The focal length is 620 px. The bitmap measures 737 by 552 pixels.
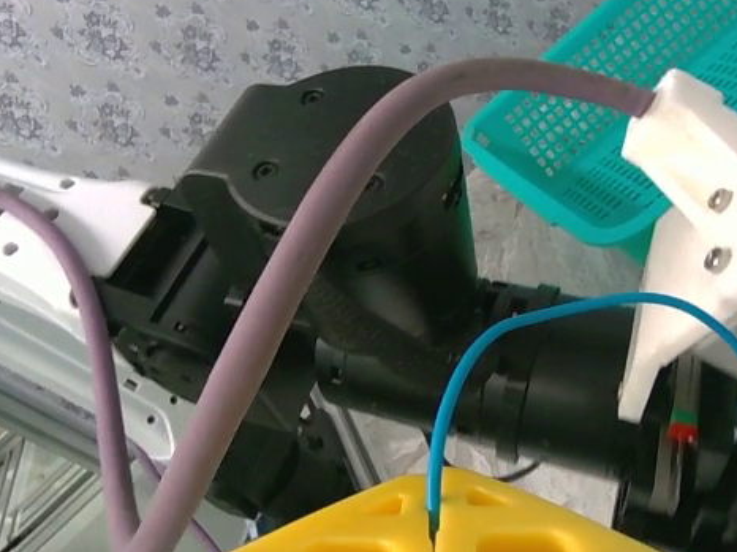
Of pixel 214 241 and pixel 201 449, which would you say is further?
pixel 214 241

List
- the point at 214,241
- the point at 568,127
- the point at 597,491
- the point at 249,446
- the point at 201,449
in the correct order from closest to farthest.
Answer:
the point at 201,449 < the point at 214,241 < the point at 597,491 < the point at 249,446 < the point at 568,127

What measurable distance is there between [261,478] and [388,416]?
27.7cm

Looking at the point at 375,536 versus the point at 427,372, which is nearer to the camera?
the point at 375,536

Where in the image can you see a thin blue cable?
(437, 440)

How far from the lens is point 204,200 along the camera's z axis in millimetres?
159

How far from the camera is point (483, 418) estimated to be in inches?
7.33

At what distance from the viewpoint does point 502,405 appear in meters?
0.18

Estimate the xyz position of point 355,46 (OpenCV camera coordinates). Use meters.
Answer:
(-0.014, -0.257, 0.692)

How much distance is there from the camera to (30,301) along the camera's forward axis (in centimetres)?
24.7

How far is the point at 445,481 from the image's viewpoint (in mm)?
85

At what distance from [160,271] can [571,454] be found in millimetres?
154

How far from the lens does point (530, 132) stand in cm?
57.8

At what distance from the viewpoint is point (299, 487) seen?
1.608 feet

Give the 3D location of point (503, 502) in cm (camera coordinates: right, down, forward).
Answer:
(1.7, 2.9, 7.8)

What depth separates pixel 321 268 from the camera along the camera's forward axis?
14.5 centimetres

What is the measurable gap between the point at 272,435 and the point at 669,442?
1.152ft

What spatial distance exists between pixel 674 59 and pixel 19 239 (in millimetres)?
576
